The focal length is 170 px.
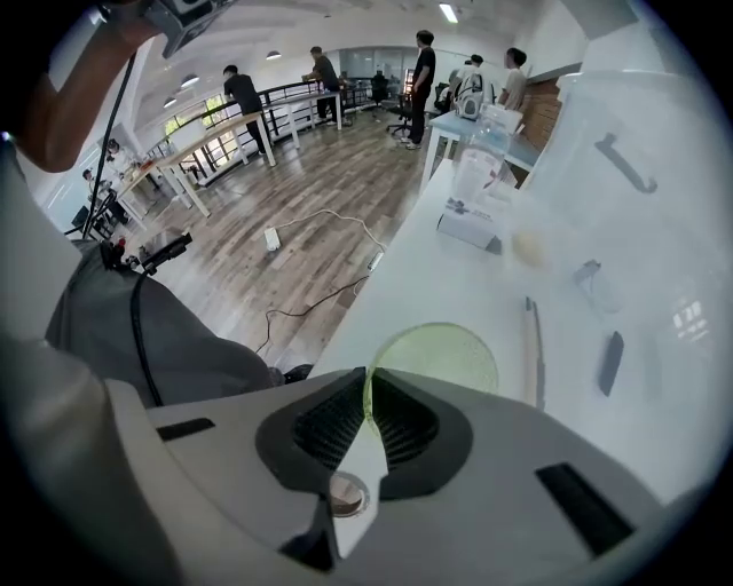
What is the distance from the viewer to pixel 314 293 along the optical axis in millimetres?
1053

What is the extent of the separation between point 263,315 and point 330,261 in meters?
0.558

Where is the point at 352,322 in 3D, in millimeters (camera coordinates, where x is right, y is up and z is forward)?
(-19, -40, 199)

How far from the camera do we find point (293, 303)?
1021mm

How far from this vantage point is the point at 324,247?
1216 mm

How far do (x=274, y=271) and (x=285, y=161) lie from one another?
1880 mm

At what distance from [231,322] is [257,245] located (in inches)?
25.04

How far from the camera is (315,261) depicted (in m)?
1.162

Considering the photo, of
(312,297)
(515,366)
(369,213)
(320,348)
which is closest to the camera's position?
(515,366)

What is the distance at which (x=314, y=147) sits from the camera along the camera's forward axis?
2152 millimetres

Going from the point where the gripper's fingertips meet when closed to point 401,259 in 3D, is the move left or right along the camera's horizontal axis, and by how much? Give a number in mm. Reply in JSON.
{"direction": "right", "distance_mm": 53}

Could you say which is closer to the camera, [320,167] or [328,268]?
[328,268]

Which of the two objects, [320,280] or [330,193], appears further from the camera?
[330,193]

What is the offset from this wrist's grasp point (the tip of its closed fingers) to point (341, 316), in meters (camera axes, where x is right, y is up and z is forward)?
(-0.150, -0.112, 0.883)

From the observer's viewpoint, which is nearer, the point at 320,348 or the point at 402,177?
the point at 320,348

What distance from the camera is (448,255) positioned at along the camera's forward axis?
244 mm

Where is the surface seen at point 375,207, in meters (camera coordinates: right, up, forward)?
(0.054, 0.700, 1.426)

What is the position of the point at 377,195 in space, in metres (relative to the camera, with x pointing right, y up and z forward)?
(0.080, 0.876, 1.513)

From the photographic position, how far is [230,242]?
126.8 centimetres

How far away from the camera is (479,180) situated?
8.89 inches

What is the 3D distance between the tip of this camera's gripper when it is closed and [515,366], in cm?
20.5

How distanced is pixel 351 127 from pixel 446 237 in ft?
12.745

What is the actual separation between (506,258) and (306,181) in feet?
6.622

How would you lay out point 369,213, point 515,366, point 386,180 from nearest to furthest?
point 515,366
point 369,213
point 386,180

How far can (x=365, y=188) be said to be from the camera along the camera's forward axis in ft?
5.152

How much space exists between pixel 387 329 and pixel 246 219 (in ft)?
6.018

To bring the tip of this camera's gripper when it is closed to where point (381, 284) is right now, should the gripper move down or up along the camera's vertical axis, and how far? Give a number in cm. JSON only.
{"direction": "up", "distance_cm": 5.8}
